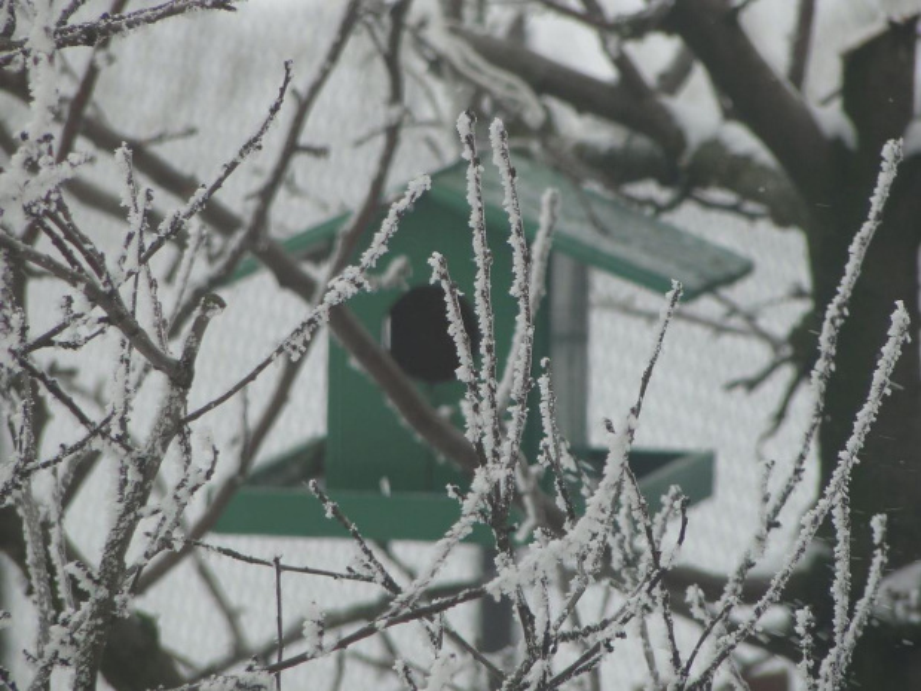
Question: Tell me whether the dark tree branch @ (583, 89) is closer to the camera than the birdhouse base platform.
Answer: Nope.

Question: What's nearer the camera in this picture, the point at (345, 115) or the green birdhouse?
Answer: The green birdhouse.

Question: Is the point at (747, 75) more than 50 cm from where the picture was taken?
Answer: Yep.

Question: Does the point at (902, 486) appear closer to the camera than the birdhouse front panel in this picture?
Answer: Yep.

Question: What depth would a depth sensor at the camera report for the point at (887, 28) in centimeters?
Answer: 94.1 cm.

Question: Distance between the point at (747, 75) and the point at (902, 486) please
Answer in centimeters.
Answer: 27.2 cm.

